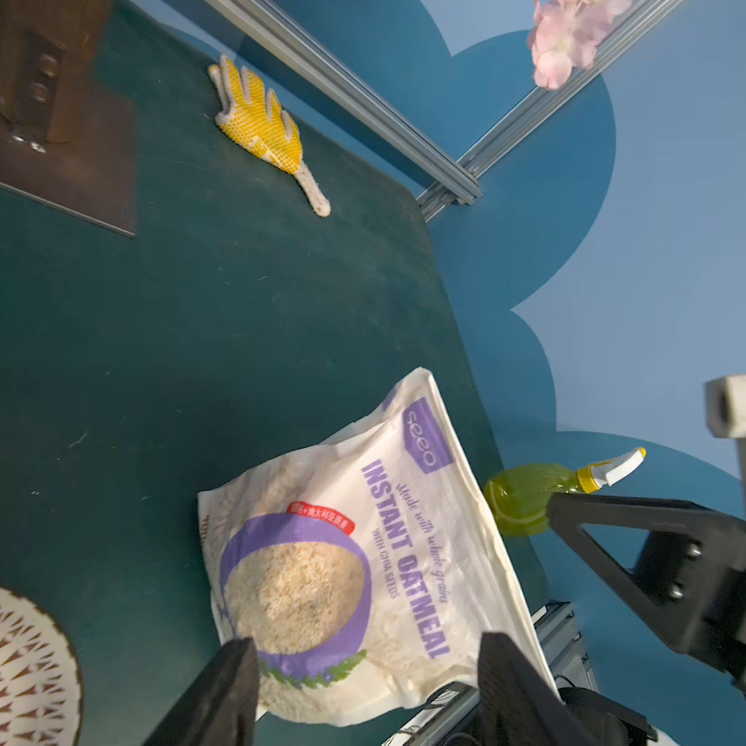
[request] Sideways, where's the bag at pixel column 362, row 576 compared to the fingertips? Roughly is fine. Tell me briefly.
[reply] 4 mm left, roughly.
[request] How much reach is still needed along the approach axis to get level with the bag at pixel column 362, row 576? Roughly is fine. Tell me briefly.
[reply] 87 mm from the fingertips.
